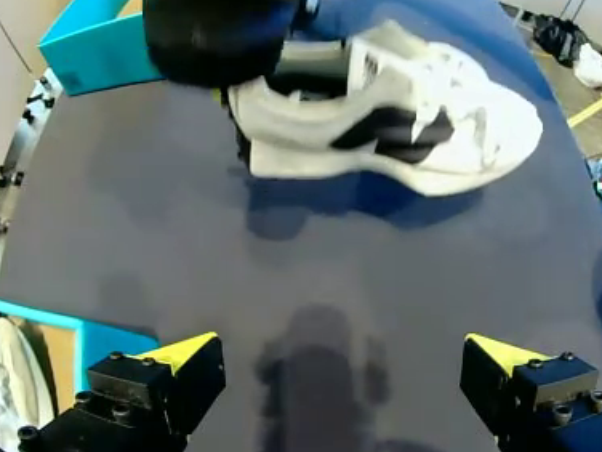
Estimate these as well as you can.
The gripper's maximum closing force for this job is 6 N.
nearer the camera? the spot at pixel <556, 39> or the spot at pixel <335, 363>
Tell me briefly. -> The spot at pixel <335, 363> is closer to the camera.
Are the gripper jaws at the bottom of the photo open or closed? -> The jaws at the bottom are wide open.
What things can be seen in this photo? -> Shoes, blue boxes, gripper jaws, a dark table surface
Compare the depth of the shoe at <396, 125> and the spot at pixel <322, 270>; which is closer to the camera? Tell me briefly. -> The closer one is the shoe at <396, 125>.
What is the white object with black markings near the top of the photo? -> A sneaker
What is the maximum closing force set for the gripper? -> The maximum closing force is 6 N.
